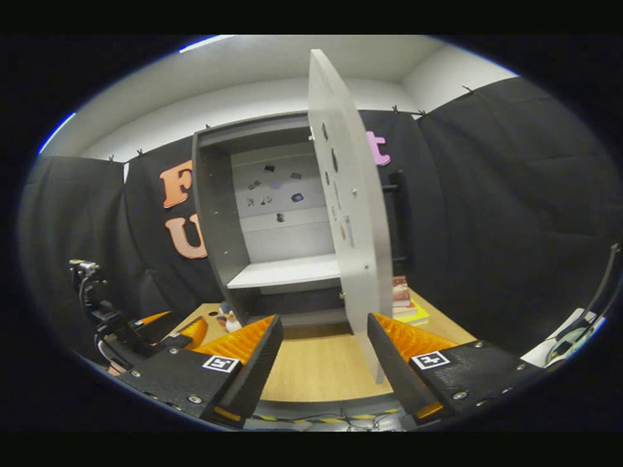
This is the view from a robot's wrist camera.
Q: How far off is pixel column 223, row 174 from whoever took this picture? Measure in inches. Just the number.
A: 30.1
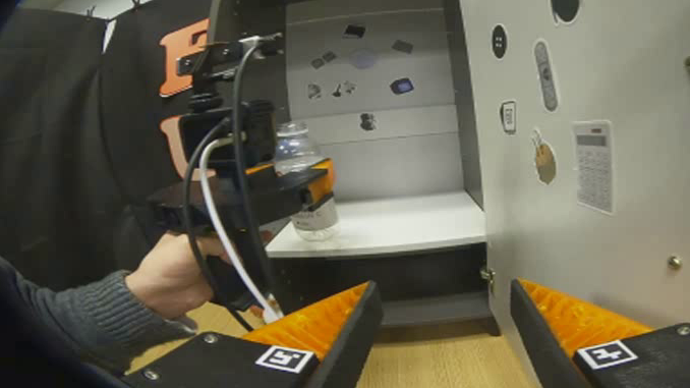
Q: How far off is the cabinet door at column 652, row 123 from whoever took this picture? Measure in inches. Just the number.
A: 3.4
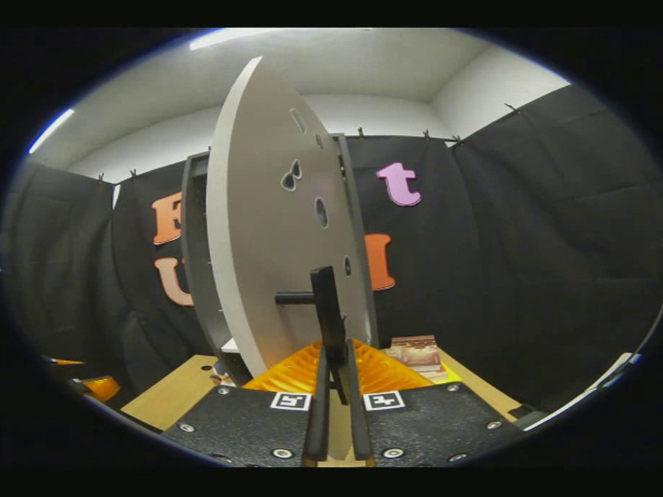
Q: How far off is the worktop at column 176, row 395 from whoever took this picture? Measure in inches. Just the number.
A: 24.0
